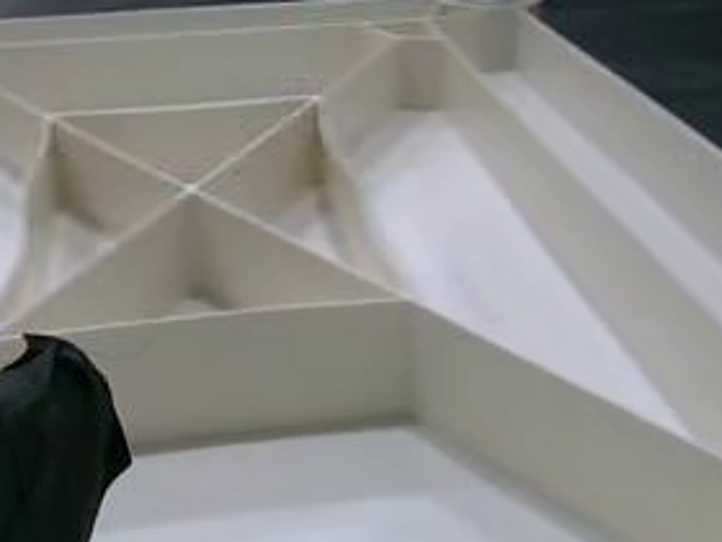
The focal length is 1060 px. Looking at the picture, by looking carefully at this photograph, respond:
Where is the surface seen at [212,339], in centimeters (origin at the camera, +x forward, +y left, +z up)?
(24.7, 3.5, -1.6)

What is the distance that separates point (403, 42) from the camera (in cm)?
48.8

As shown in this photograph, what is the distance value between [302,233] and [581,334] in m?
0.11

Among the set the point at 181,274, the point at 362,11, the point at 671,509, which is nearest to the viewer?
the point at 671,509

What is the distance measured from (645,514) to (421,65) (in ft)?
1.03

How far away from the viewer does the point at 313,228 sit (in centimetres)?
36.7

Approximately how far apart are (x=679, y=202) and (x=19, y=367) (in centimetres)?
30.9

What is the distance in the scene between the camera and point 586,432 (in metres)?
0.22

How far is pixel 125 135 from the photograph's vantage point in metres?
0.38

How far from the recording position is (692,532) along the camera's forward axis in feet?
0.68

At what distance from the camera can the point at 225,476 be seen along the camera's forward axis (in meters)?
0.24

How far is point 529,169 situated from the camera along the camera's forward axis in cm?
38.1

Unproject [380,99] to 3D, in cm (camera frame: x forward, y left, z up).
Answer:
(47.2, -0.9, 7.6)

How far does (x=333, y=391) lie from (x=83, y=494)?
16.4 cm

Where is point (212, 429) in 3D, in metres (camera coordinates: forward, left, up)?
(0.258, 0.036, -0.039)

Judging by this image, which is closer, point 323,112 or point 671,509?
point 671,509

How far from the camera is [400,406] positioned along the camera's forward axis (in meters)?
0.26

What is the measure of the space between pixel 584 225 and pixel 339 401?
0.372ft

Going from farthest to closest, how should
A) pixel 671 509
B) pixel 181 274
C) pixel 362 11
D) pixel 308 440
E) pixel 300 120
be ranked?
pixel 362 11 > pixel 300 120 > pixel 181 274 > pixel 308 440 > pixel 671 509

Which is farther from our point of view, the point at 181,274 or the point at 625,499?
the point at 181,274

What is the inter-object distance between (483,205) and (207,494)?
187 millimetres

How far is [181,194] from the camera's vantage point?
0.31m
